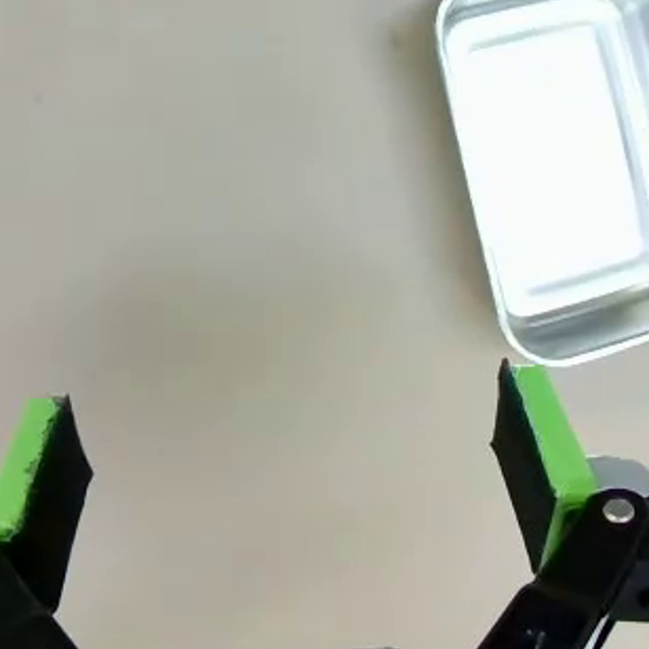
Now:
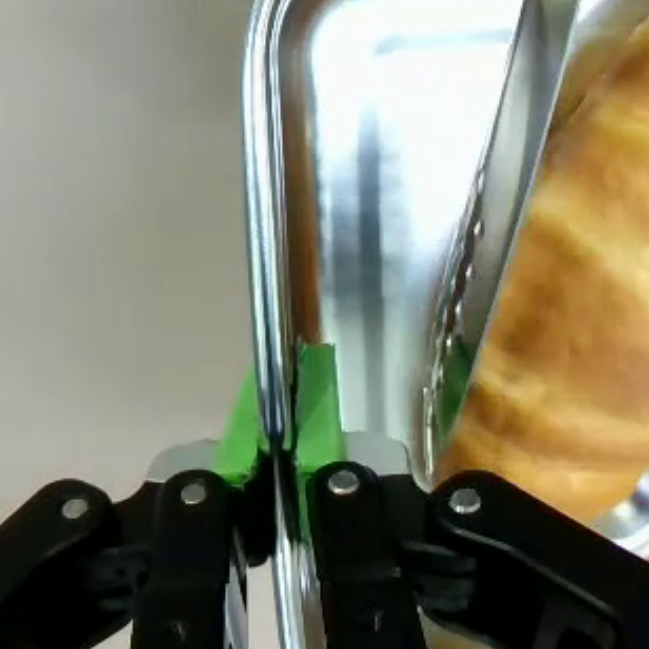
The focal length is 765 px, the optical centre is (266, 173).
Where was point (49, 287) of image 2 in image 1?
[339, 328]
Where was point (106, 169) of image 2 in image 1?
[366, 219]
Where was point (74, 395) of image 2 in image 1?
[376, 415]
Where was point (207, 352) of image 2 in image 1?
[478, 350]
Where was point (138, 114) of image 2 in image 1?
[381, 169]
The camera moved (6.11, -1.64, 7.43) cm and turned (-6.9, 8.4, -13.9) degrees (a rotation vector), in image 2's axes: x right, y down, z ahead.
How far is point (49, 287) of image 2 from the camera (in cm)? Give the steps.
In image 1: (339, 328)
Lens distortion: too large to triangulate
Estimated depth ≈ 32.4 cm
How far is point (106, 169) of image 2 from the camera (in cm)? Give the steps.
In image 1: (366, 219)
Lens distortion: small
Without the rotation = (366, 219) rotated by (6.9, -8.4, 13.9) degrees = (251, 136)
Disparity in x = 251 - 106 = 145 px
Pixels from centre = 251 - 266 = -15 px
Depth = (focal length * move right - pixels from centre * move ahead) / disparity = (765 * 6.11 - (-15) * 7.43) / 145 = (4674.15 - (-111.45)) / 145 = 4785.6 / 145 = 33.0 cm
